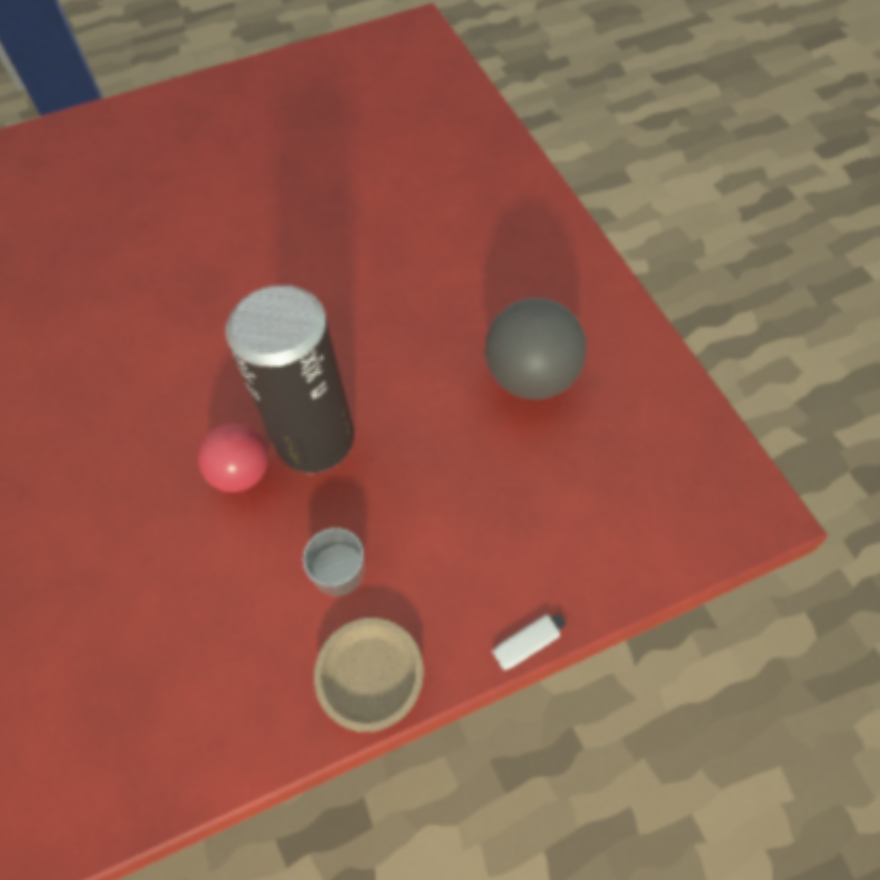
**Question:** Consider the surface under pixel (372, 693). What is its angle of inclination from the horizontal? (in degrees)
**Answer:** ~0°

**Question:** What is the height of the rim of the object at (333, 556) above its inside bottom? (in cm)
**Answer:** ~2.0 centimetres

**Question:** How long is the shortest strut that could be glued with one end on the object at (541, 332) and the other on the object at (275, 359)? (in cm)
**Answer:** ~9.4 centimetres

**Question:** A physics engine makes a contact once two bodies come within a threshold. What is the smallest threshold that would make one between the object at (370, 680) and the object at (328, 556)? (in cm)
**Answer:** ~2.0 centimetres

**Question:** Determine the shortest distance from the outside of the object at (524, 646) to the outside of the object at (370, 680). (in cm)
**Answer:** ~4.1 centimetres

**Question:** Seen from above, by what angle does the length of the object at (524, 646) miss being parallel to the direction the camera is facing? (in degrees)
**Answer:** ~63°

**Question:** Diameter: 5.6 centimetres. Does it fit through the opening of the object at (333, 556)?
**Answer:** No

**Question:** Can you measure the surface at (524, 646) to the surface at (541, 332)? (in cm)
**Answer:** ~18.6 centimetres

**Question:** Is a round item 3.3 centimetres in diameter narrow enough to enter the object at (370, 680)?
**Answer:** Yes

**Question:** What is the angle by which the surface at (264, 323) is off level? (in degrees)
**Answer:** ~0°

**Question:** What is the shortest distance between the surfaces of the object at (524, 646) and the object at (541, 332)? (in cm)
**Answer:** ~13.5 centimetres

